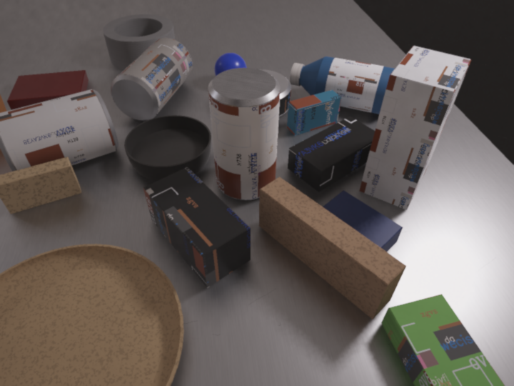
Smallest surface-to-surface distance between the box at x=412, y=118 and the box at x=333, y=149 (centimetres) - 0.4 centimeters
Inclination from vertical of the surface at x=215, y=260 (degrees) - 0°
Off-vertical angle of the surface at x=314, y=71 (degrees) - 36°
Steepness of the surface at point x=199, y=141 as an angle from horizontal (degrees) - 0°
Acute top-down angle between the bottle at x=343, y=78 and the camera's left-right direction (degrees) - 21°
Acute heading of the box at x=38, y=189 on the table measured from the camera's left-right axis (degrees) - 27°
